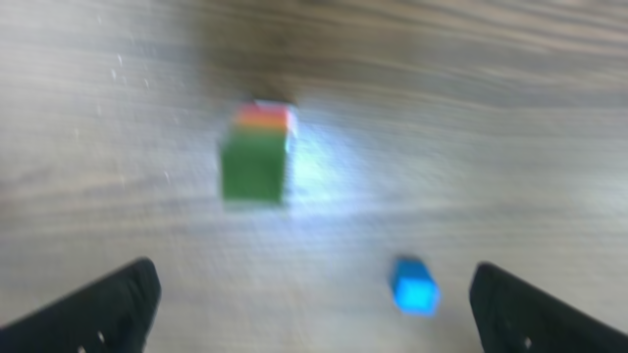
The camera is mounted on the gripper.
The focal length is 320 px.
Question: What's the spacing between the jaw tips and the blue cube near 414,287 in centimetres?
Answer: approx. 17.3 cm

